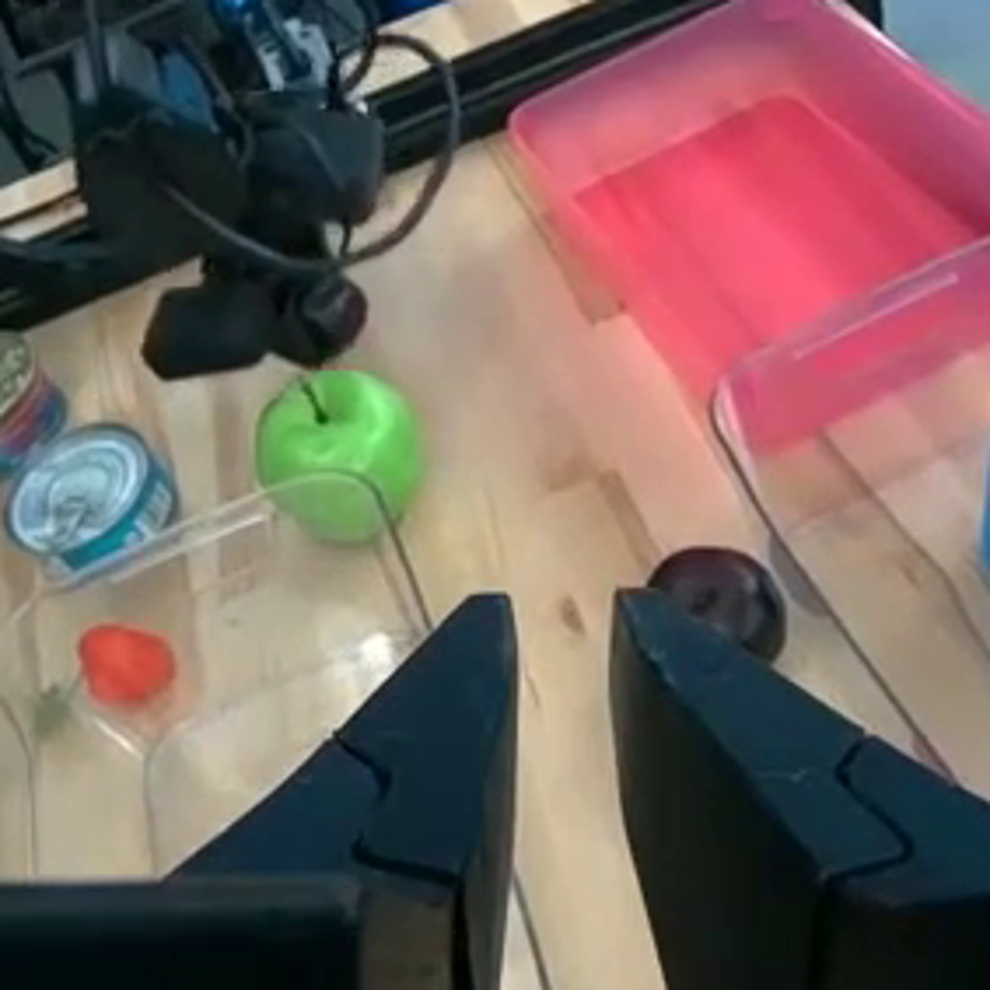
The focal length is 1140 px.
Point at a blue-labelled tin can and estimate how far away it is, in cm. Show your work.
Pixel: (96, 488)
Edge pixels: (15, 538), (155, 459)
Size in the image = √((155 − 15)² + (538 − 459)²) = 161 px
True size ≈ 8.1 cm
Depth = focal length × true size / size in the image = 1140 × 8.1 / 161 = 57.4 cm
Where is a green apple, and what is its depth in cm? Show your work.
Pixel: (344, 428)
Edge pixels: (283, 391), (404, 513)
Size in the image = √((404 − 283)² + (513 − 391)²) = 172 px
True size ≈ 8.1 cm
Depth = focal length × true size / size in the image = 1140 × 8.1 / 172 = 53.7 cm
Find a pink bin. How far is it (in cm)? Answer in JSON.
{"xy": [764, 166], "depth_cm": 66.0}
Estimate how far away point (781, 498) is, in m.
0.518
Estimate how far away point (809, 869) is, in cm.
6.0
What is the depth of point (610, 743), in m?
0.467
